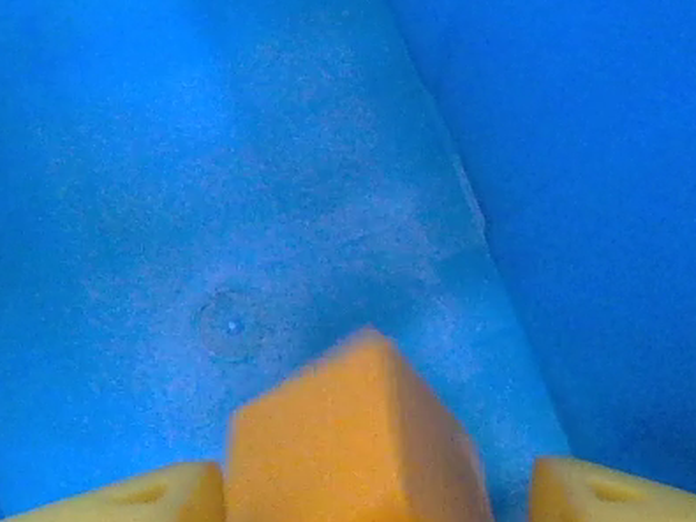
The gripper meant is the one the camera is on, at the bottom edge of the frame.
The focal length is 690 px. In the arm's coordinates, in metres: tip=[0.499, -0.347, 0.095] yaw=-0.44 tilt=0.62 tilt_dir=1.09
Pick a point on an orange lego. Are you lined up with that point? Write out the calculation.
Orange lego: at (356, 499)
Spot straight below the gripper: (374, 497)
Error right in the image ~ -0.003 m
Error up in the image ~ 0.001 m
Image right, in the arm's axes = (cos(yaw), sin(yaw)) = (cos(-0.44), sin(-0.44)) = (0.905, -0.426)
Image up, in the arm's axes = (-sin(yaw), cos(yaw)) = (0.426, 0.905)
Move = error right * image right + error up * image up = -0.003 * (0.905, -0.426) + 0.001 * (0.426, 0.905) = (-0.002, 0.002) m
Goal = tip + move = (0.499, -0.347) + (-0.002, 0.002) = (0.497, -0.345) m
Length of the move = sqrt((-0.002)**2 + 0.002**2) = 0.003 m
Lined up (within 0.02 m)? 0.003 < 0.02, so yes
